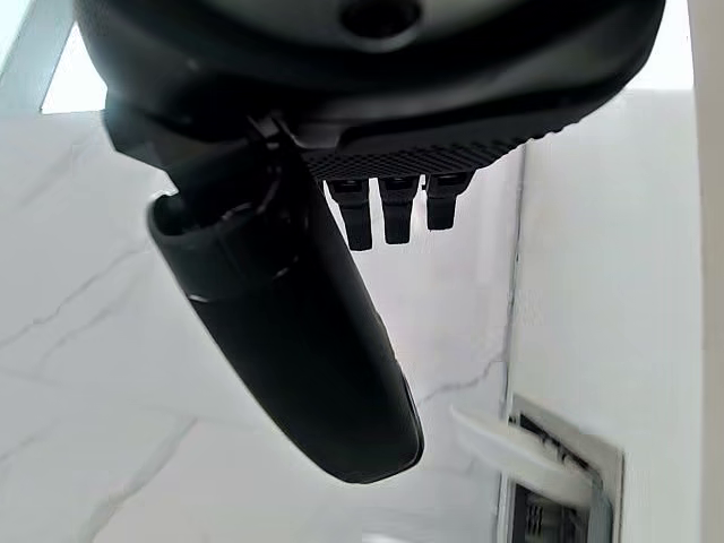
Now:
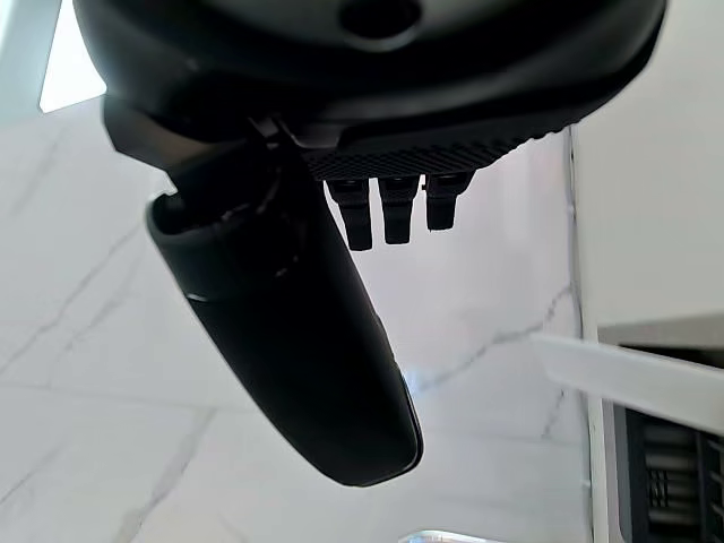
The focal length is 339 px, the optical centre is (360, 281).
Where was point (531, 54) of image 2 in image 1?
on the gripper
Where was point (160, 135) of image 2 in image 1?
on the gripper
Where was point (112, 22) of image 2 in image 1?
on the gripper
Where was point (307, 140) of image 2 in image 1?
on the gripper
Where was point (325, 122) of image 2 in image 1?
on the gripper
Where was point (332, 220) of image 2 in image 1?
on the gripper
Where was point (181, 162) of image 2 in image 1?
on the gripper
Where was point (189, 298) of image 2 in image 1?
on the gripper
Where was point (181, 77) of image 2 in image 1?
on the gripper
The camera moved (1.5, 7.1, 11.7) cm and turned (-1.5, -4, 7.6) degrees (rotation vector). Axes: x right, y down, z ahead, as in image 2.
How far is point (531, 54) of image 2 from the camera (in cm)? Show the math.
Match in image 1: it moves with the camera, so can't triangulate
Depth ~ 4.4 cm
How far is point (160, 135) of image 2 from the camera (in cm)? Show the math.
Match in image 1: it moves with the camera, so can't triangulate
Depth ~ 5.0 cm
